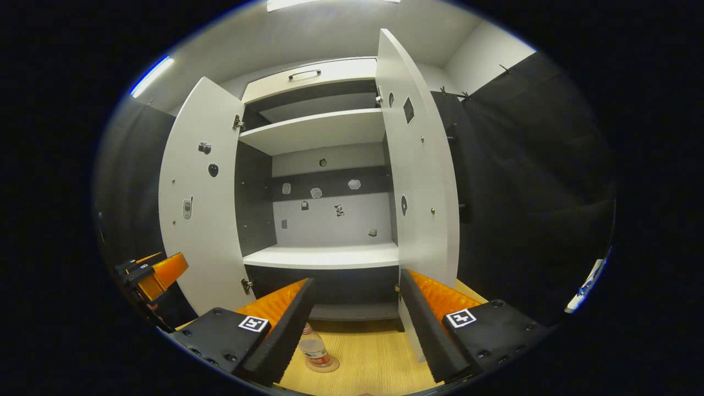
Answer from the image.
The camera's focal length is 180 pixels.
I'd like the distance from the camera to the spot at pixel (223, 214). 41.2 centimeters
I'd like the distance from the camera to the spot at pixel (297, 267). 46.2 centimeters
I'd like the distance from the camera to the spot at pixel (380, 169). 74.8 centimeters
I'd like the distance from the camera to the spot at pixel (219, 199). 39.5 centimeters
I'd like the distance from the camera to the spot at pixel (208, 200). 35.2 centimeters
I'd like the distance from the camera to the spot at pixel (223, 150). 40.2 centimeters
